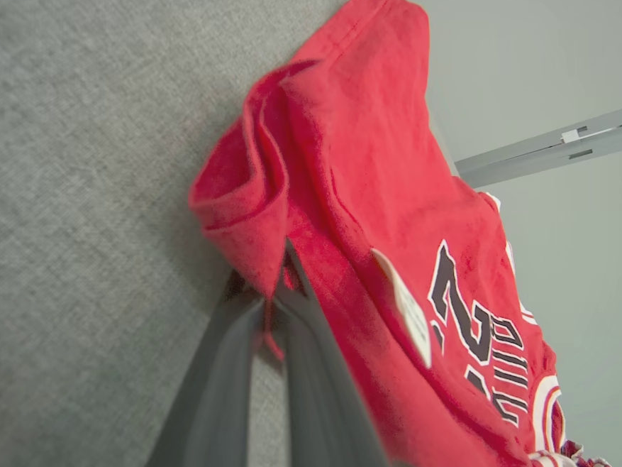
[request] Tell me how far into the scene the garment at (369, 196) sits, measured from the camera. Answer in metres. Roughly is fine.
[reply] Roughly 0.16 m
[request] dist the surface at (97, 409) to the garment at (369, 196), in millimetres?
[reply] Roughly 130 mm
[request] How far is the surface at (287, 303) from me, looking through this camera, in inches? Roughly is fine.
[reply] Roughly 3 in
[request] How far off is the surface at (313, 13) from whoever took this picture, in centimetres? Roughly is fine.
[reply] Roughly 18 cm
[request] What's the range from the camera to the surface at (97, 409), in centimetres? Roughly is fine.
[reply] Roughly 7 cm
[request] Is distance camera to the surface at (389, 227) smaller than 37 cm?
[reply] Yep
